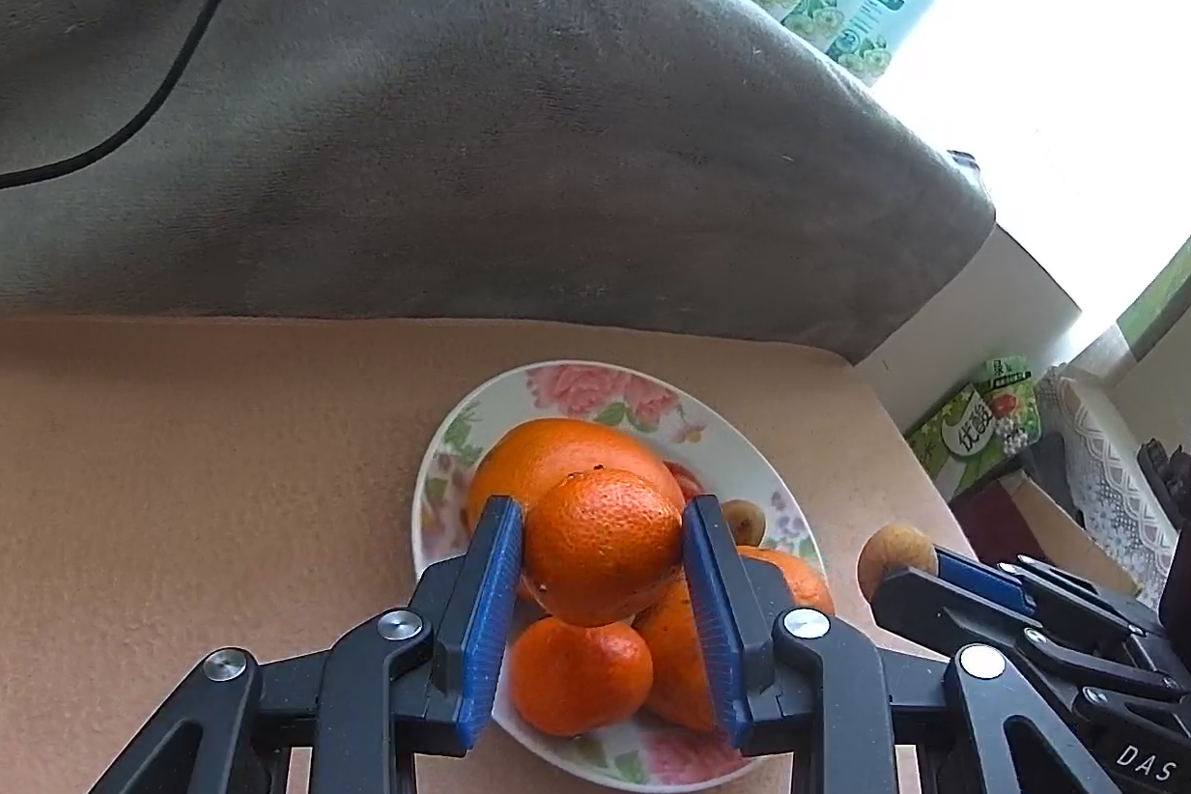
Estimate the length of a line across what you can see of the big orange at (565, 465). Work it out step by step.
Actual span ≈ 5.9 cm
Opposite edges: (473, 475), (657, 456)
Span in the image = √((657 - 473)² + (475 - 456)²) = 185 px
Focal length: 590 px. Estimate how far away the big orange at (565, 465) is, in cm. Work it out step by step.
Depth = focal length · actual span / span in the image = 590 · 5.9 / 185 = 18.8 cm
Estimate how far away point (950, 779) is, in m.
0.053
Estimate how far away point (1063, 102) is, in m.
1.325
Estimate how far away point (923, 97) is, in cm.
125.0
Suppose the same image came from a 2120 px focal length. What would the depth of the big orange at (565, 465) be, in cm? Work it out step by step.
Depth = focal length · actual span / span in the image = 2120 · 5.9 / 185 = 67.6 cm
